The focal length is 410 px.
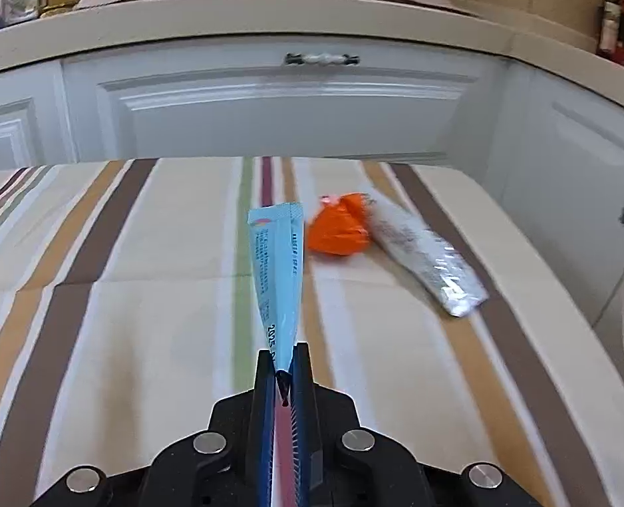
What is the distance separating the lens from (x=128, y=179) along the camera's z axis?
382 millimetres

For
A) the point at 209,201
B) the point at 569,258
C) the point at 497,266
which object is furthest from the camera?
the point at 569,258

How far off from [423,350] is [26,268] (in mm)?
288

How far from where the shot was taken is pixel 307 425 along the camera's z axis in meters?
0.082

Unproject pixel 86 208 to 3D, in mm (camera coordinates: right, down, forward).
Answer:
(-206, -42, 332)

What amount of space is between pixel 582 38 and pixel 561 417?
3.324ft

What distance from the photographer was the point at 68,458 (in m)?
0.151

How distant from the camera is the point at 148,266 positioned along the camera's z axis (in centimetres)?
27.2

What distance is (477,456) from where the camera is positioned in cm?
17.2

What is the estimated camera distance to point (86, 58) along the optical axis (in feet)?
1.522

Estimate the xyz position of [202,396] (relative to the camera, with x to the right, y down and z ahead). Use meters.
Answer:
(-0.055, 0.072, 0.192)

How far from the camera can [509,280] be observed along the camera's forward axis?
290 mm

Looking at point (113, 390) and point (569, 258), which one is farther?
point (569, 258)

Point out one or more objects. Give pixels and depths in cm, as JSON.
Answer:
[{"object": "long white wrapper", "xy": [422, 255], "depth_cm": 27.4}, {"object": "striped tablecloth", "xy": [9, 346], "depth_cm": 19.8}, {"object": "orange wrapper", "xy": [338, 234], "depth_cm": 27.7}, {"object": "blue packet", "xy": [276, 272], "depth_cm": 13.7}]

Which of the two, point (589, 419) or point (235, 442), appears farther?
point (589, 419)

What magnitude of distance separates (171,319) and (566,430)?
0.243m

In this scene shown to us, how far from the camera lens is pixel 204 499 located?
63 millimetres

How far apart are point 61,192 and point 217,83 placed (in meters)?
0.305
